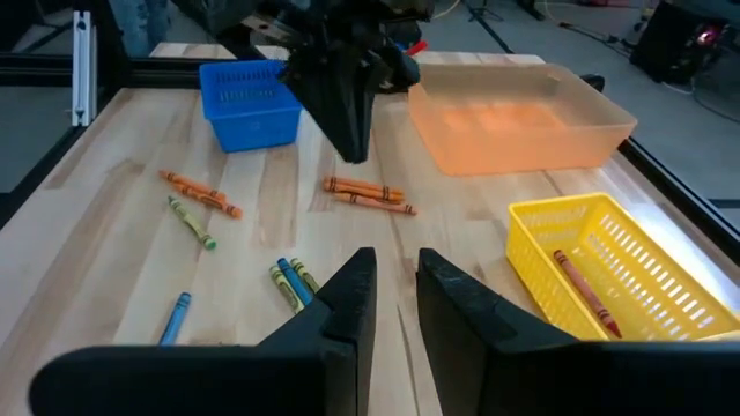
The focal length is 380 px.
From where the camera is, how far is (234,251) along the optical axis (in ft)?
1.152

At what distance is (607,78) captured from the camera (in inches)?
117.23

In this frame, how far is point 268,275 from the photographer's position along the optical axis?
1.096 feet

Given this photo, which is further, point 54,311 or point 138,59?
point 138,59

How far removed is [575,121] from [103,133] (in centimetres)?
65.4

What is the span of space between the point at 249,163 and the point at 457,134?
0.246 meters

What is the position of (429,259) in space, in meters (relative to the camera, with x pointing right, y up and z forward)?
(0.016, -0.013, 0.097)

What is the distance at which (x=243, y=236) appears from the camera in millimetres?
365

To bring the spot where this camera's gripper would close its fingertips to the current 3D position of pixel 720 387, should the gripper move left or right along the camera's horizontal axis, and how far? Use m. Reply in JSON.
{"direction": "right", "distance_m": 0.024}

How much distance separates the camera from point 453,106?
593mm

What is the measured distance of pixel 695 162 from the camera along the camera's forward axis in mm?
2130

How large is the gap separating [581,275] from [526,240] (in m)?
0.078

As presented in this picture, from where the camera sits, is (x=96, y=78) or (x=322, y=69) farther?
(x=96, y=78)

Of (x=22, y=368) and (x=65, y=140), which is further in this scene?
(x=65, y=140)

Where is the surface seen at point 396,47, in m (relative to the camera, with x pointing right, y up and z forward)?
(0.024, 0.132, 0.311)

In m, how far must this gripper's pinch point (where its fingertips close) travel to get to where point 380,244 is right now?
0.263

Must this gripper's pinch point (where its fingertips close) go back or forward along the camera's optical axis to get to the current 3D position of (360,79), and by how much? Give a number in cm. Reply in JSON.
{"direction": "forward", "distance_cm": 16.9}

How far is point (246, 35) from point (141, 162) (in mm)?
279

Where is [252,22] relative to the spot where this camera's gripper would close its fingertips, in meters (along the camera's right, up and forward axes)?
(-0.076, 0.124, 0.105)

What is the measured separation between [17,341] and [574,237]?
483 mm

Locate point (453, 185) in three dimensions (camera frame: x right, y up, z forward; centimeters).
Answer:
(10.3, 2.5, 44.7)

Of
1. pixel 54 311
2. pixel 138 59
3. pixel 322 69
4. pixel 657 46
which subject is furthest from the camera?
pixel 657 46

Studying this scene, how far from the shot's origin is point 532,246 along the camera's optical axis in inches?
12.33

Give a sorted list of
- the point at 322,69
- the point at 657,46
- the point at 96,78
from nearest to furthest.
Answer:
the point at 322,69 → the point at 96,78 → the point at 657,46

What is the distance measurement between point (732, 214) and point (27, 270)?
2536 millimetres

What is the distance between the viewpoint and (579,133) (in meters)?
0.446

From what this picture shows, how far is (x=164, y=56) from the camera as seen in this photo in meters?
0.661
